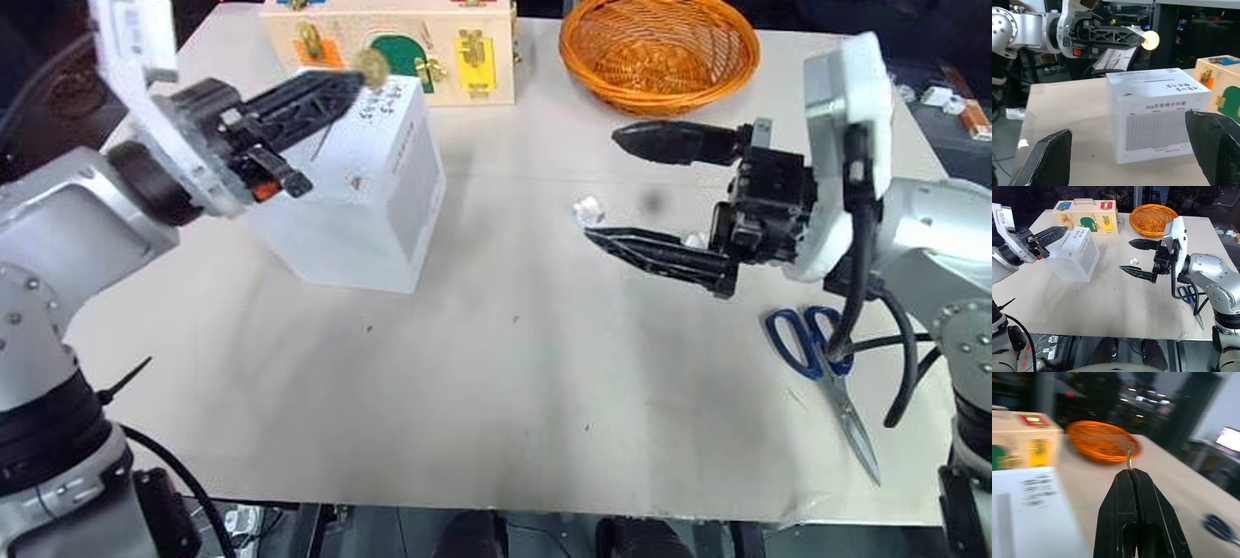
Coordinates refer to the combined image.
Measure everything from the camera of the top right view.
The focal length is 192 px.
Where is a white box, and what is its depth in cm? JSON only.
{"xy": [1159, 114], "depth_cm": 32.1}
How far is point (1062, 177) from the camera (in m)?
0.084
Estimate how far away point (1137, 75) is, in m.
0.385
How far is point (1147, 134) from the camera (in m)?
0.338
